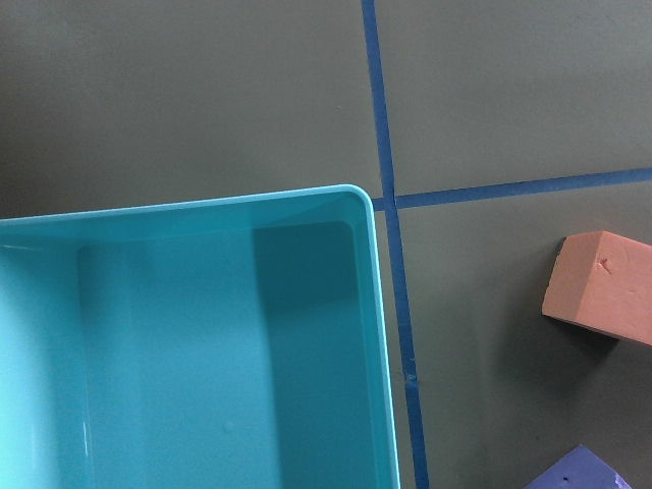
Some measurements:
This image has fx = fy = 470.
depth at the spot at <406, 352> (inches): 14.3
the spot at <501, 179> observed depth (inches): 14.3
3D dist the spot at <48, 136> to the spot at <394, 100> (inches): 11.0
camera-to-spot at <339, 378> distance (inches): 14.3
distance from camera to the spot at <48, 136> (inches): 15.1
